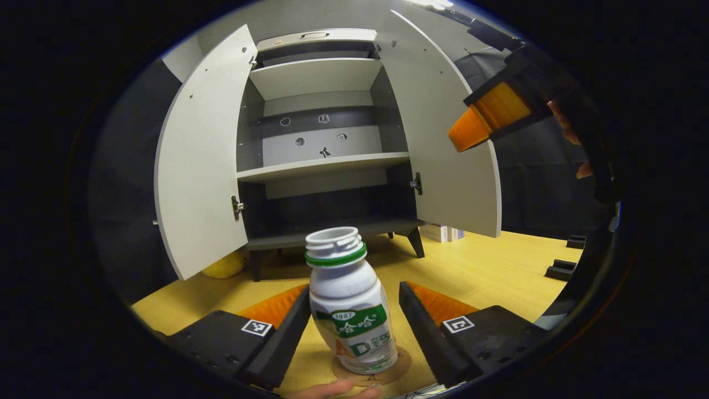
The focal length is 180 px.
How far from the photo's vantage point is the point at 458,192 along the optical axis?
300 mm

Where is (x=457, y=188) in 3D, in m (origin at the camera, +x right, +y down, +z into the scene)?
(0.201, -0.032, 0.300)

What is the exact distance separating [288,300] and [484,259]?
0.505m

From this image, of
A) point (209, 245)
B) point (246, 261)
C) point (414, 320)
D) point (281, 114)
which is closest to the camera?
point (414, 320)

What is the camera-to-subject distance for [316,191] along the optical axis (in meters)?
0.684

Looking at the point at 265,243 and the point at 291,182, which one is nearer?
the point at 265,243

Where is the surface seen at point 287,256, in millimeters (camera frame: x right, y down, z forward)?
(-264, 246, 641)

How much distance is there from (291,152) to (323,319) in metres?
0.706

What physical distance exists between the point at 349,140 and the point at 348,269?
2.297ft

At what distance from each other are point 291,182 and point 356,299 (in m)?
0.640

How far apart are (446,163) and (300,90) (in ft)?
2.351

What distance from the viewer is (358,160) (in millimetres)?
439

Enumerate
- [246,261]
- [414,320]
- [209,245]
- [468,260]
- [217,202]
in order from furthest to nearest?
[246,261]
[468,260]
[217,202]
[209,245]
[414,320]

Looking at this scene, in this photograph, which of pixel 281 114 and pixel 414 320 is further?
pixel 281 114

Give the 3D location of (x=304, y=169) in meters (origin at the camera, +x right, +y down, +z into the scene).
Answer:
(-0.131, -0.101, 0.451)

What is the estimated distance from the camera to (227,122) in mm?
327

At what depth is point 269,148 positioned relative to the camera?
0.658 m

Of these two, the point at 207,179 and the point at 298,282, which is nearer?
the point at 207,179

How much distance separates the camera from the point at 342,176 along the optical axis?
2.291 ft

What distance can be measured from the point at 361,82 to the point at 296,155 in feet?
1.596

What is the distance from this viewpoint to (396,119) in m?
0.519

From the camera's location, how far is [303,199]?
67.8 cm

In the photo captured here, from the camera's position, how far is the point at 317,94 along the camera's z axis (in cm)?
67.2
